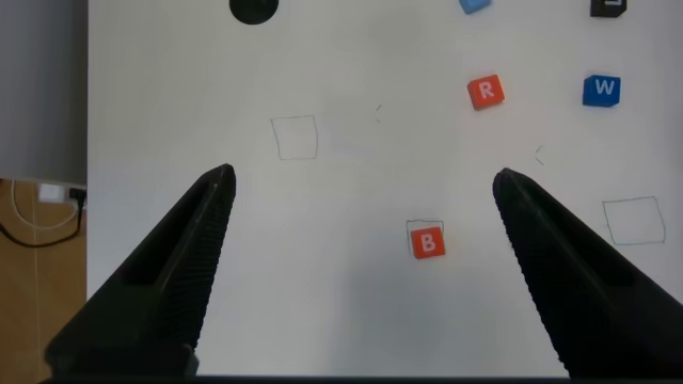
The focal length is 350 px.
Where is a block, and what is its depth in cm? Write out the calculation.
Position in the image: (601, 86)
Opposite edges: (584, 89), (619, 92)
Span in the image = √((619 − 584)² + (92 − 89)²) = 35 px
Physical span ≈ 3.6 cm
Depth = focal length × physical span ÷ span in the image = 350 × 3.6 ÷ 35 = 36.0 cm
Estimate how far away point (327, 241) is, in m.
0.376
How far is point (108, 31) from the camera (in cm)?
40.2
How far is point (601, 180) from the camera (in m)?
0.373
